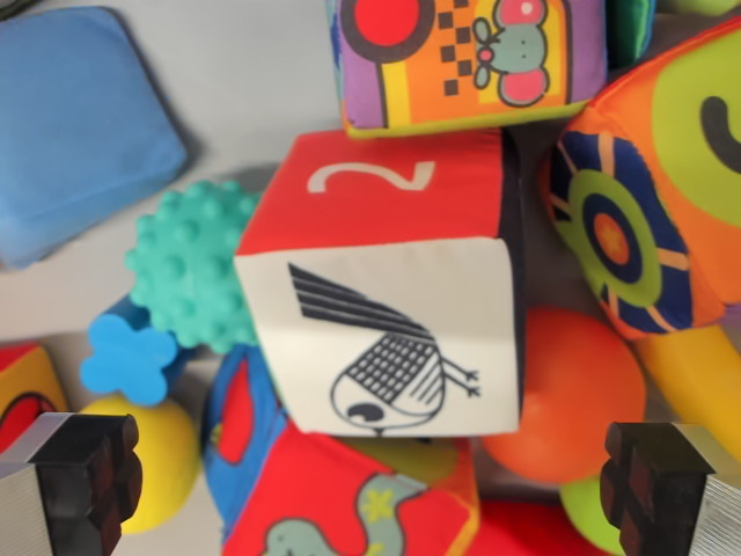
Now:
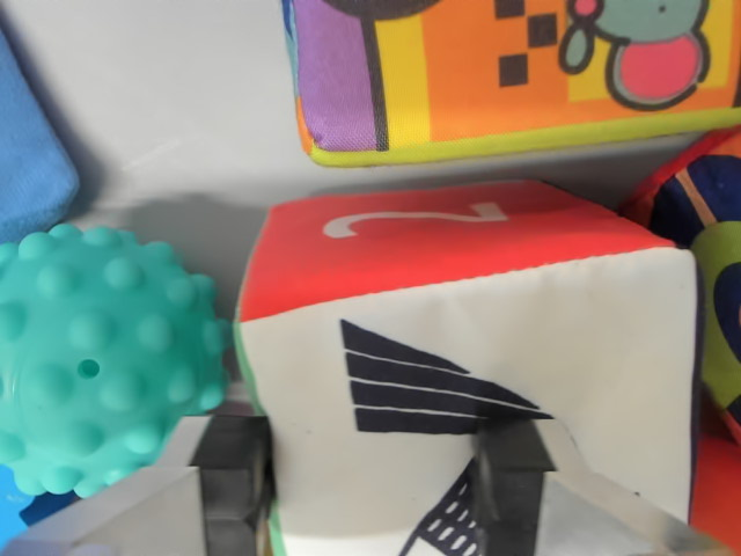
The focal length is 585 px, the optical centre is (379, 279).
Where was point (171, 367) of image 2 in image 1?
hidden
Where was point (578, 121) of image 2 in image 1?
[485, 113]
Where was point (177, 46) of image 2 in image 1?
[251, 64]
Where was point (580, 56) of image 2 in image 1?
[484, 80]
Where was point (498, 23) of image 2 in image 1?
[443, 65]
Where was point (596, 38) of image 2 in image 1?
[491, 71]
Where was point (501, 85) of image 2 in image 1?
[445, 95]
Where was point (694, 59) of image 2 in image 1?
[541, 81]
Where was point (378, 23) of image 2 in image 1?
[383, 65]
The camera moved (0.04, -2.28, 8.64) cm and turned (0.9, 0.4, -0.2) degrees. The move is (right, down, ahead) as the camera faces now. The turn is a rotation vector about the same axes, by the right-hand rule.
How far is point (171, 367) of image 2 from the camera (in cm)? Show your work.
In image 1: hidden, so can't triangulate
Depth by eye ≈ 13.6 cm
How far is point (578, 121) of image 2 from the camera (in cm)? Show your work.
In image 1: (485, 113)
Lens distortion: small
Without the rotation = (485, 113) rotated by (-0.9, -0.4, 0.2) degrees = (481, 123)
Disparity in x = 481 - 578 = -97 px
Pixels from centre = 481 - 379 = 102 px
Depth = (focal length * move right - pixels from centre * move ahead) / disparity = (585 * 0.04 - 102 * 8.64) / (-97) = (23.4 - 881.28) / (-97) = -857.88 / (-97) = 8.8 cm
